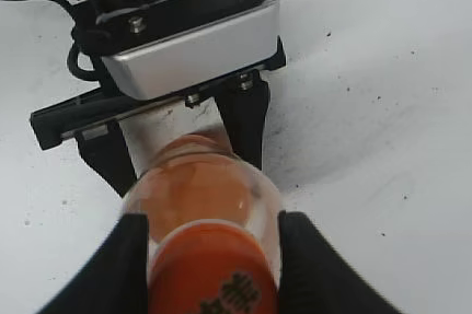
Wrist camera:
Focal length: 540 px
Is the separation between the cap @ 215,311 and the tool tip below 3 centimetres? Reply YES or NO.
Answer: YES
